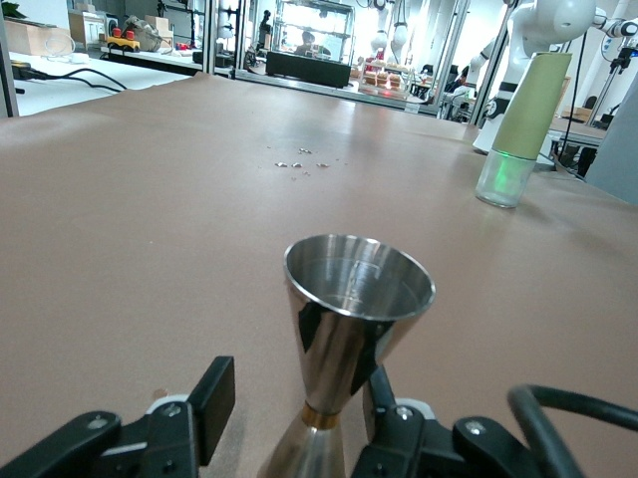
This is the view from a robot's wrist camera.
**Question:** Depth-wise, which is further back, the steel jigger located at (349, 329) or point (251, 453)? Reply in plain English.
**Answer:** Of the steel jigger located at (349, 329) and point (251, 453), the more distant from the viewpoint is point (251, 453).

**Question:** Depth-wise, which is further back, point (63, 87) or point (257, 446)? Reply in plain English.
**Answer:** Of point (63, 87) and point (257, 446), the more distant from the viewpoint is point (63, 87).

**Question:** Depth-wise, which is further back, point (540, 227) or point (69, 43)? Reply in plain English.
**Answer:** Of point (540, 227) and point (69, 43), the more distant from the viewpoint is point (69, 43).

